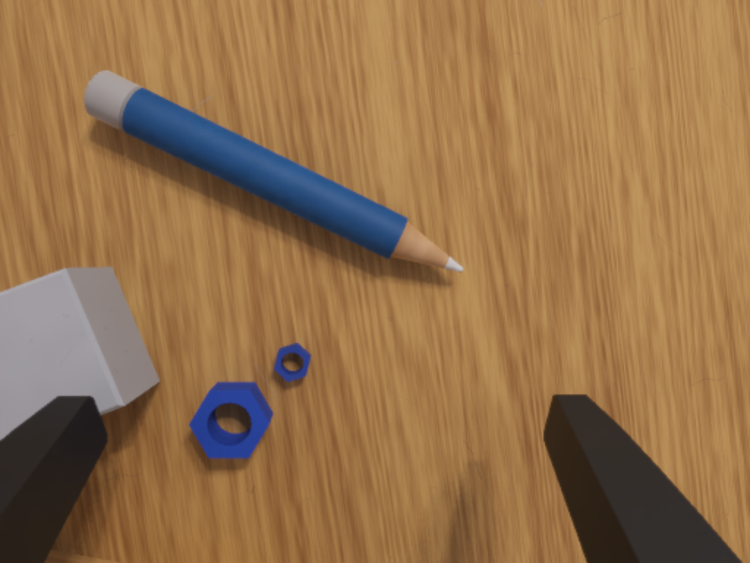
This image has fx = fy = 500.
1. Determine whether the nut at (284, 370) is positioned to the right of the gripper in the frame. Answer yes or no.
no
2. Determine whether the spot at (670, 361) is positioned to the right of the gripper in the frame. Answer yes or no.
yes
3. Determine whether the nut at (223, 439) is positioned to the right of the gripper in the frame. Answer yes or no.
no
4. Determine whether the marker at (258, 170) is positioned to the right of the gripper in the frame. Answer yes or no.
no
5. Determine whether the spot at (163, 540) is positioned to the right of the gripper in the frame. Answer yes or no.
no
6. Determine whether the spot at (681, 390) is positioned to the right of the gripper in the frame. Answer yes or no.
yes
